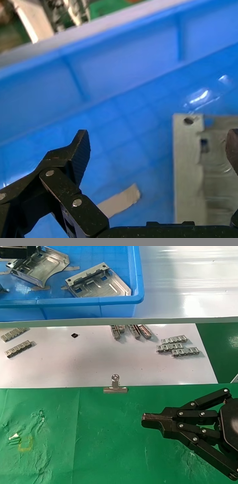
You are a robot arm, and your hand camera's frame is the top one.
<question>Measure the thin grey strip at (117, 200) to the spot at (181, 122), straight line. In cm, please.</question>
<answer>10.9cm</answer>
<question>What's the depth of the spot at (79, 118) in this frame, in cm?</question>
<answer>29.5cm</answer>
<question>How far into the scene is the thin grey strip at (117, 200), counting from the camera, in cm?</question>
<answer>21.6cm</answer>
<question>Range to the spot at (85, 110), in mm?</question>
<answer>301mm</answer>
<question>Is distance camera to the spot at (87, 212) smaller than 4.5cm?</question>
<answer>No</answer>
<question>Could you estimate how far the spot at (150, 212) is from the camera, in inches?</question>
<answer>7.9in</answer>
